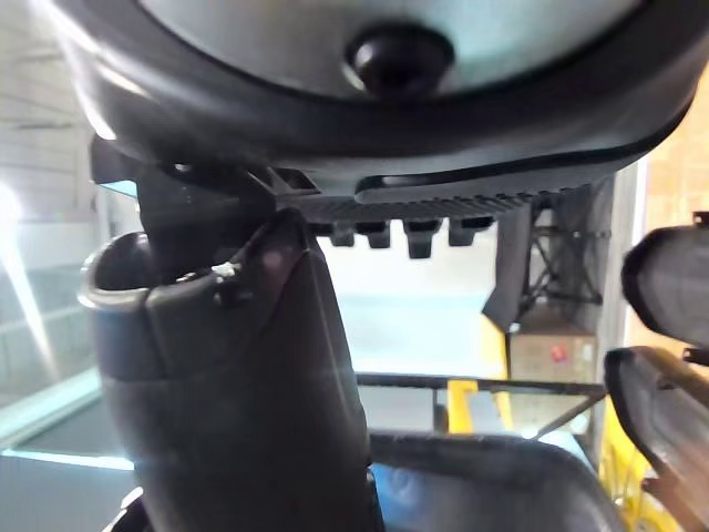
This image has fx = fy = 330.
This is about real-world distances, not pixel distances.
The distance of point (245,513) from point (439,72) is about 3.3 in.
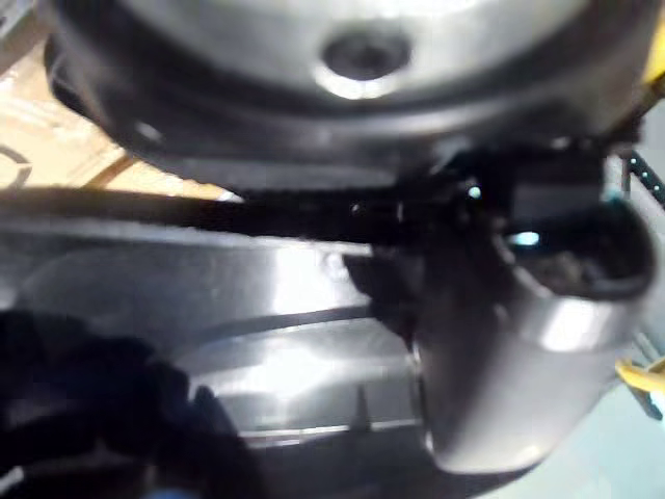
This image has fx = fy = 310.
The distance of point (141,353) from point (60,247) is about 1.5 in.
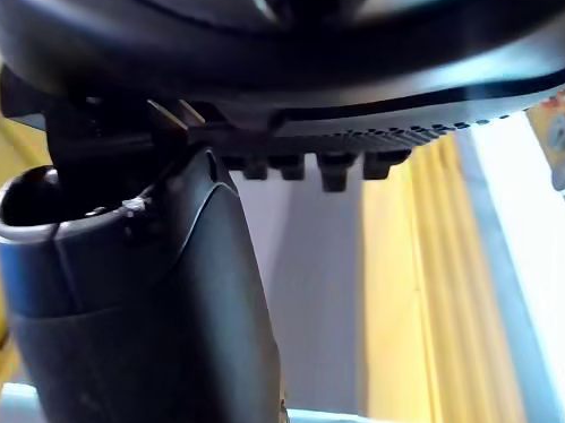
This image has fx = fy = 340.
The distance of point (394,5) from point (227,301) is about 2.2 in.
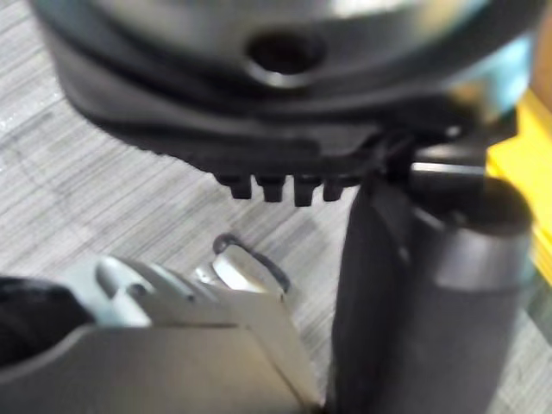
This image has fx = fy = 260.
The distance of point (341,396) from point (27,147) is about 30.9 in.
